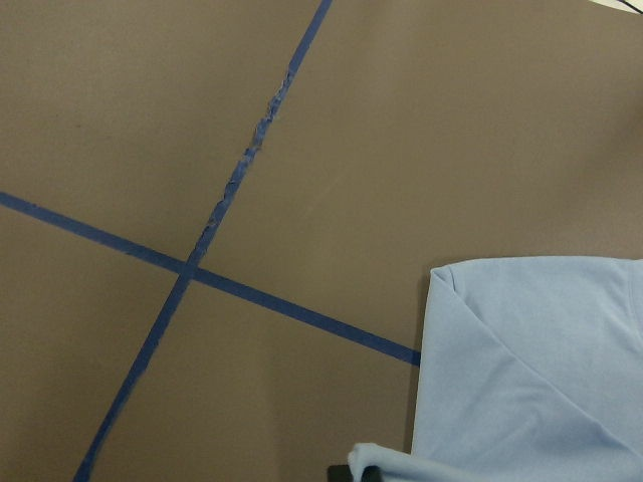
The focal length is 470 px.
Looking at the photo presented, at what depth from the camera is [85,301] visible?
0.336m

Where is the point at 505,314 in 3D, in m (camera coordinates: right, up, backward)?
(0.133, -0.052, -0.339)

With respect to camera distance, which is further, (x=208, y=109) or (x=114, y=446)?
(x=208, y=109)

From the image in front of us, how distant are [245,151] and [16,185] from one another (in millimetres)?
182

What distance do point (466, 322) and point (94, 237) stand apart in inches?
11.15

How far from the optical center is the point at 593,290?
353 mm

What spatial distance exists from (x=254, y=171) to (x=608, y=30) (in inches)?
14.77

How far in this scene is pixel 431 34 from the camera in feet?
1.457

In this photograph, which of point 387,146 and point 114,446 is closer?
point 114,446

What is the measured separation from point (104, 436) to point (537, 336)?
0.991 ft

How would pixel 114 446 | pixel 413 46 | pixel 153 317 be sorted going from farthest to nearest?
pixel 413 46, pixel 153 317, pixel 114 446

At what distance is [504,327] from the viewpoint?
0.334 m

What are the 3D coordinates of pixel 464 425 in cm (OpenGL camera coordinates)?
(9.5, -12.1, -31.2)

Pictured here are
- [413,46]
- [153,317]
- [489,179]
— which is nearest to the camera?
[153,317]

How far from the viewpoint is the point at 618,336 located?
13.32 inches

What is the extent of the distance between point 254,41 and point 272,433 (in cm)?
33.8

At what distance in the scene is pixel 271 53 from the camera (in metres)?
0.429

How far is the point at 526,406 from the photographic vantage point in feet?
1.037

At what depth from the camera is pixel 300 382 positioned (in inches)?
12.62

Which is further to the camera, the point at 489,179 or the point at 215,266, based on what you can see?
the point at 489,179

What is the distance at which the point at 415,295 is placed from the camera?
34.8cm

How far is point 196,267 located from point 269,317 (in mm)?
68

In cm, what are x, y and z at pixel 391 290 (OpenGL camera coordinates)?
(5.2, -3.5, -34.9)
